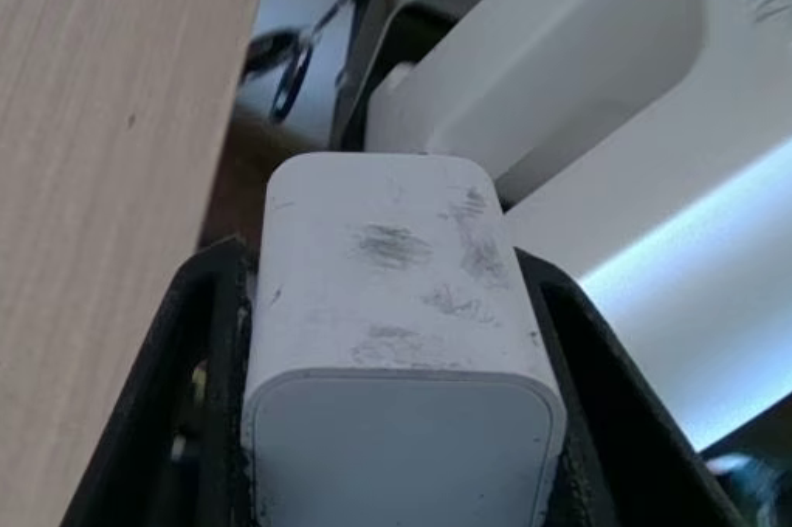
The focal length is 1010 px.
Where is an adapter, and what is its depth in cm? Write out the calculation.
Position in the image: (397, 479)
Edges: (247, 450), (557, 458)
Size in pixels = √((557 - 247)² + (458 - 450)²) = 310 px
True size ≈ 3.0 cm
Depth = focal length · true size / size in pixels = 1010 · 3.0 / 310 = 9.8 cm
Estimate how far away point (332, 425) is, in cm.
9.5
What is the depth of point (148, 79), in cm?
39.2
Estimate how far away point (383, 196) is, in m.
0.119
